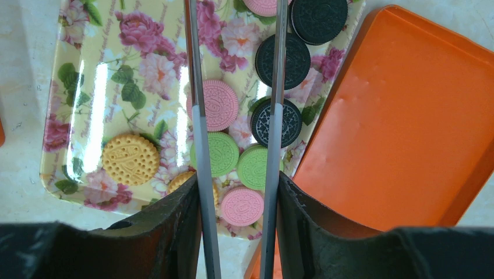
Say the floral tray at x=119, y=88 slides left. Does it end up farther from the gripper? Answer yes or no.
Yes.
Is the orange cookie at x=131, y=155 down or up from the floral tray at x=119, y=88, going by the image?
Down.
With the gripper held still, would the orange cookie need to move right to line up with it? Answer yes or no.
Yes.
